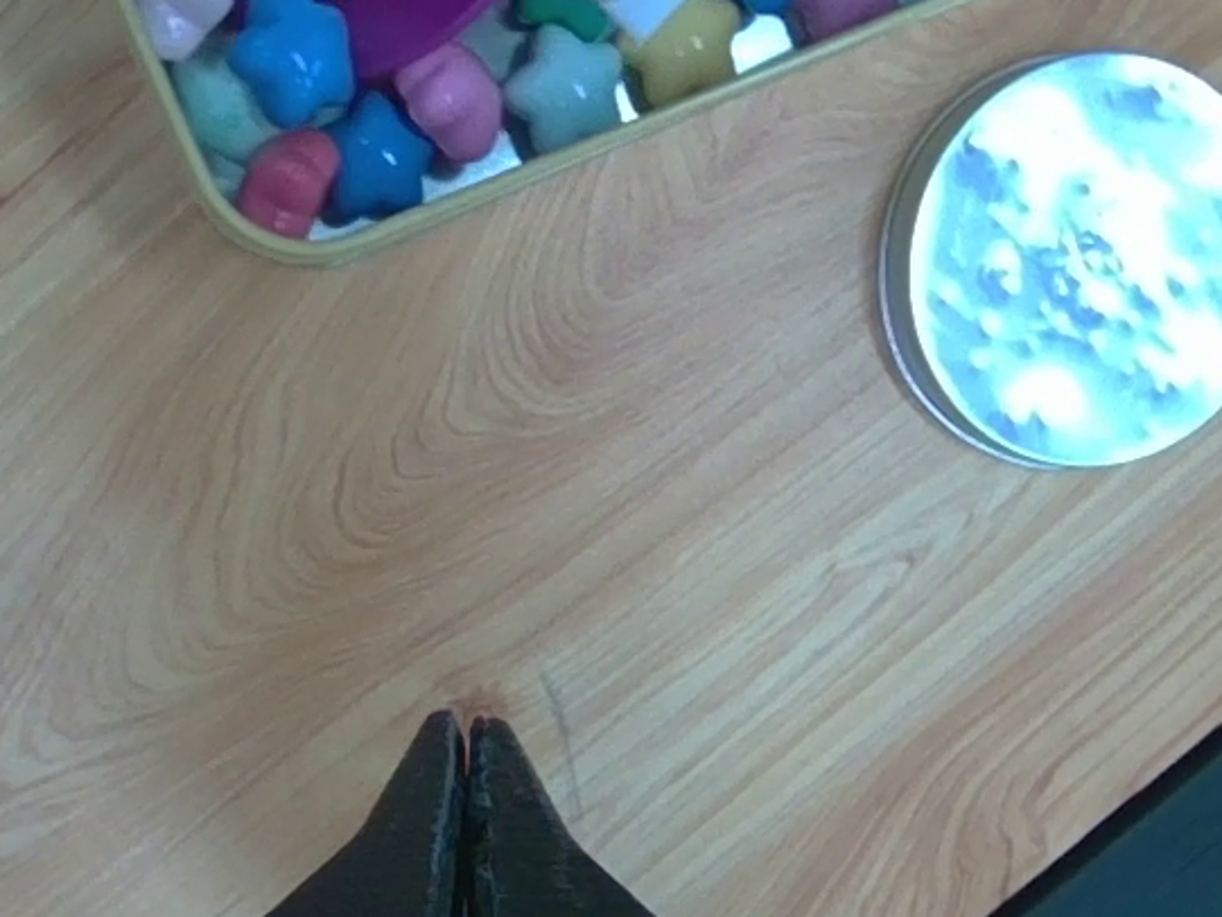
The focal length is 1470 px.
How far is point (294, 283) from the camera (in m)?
0.29
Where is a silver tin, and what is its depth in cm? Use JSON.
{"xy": [1092, 215], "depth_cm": 29.9}
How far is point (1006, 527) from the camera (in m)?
0.32
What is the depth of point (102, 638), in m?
0.30
